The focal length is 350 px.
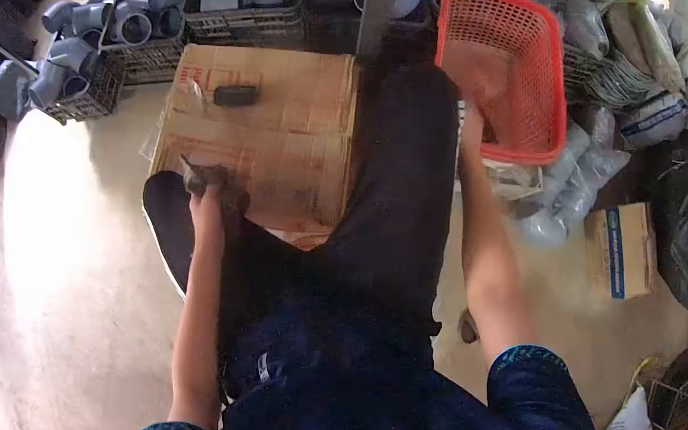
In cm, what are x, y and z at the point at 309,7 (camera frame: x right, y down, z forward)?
(-9.9, -56.7, 84.2)

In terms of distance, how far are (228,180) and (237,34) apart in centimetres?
52.6

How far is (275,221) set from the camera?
2.608ft

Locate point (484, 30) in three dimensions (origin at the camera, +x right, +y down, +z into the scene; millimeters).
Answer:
(396, -508, 827)

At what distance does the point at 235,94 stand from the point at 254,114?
0.08 meters

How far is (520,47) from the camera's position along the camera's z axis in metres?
0.84

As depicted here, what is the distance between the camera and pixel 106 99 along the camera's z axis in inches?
36.96

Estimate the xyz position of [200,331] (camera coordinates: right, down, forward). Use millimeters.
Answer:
(-192, 160, 426)

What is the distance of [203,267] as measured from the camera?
19.77 inches

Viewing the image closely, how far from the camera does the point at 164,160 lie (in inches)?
30.61

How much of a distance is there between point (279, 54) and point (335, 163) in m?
0.32

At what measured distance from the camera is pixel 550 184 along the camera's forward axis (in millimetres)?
1018

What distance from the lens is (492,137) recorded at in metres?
0.90

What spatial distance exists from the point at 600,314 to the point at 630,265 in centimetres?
25.7

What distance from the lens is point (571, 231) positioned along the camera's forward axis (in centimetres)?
103.8

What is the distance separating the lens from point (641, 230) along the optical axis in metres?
0.89
